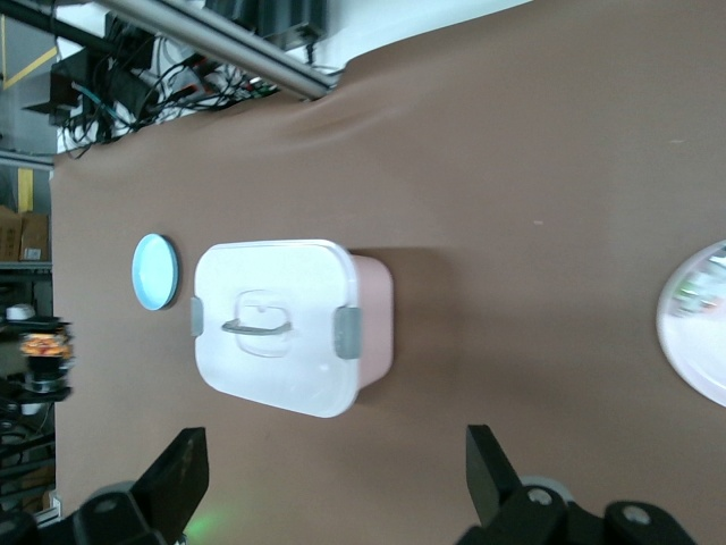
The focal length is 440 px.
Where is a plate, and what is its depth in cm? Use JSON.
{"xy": [154, 267], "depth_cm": 108.0}
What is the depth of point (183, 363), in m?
1.032
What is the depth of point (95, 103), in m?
1.192
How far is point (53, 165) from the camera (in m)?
1.453
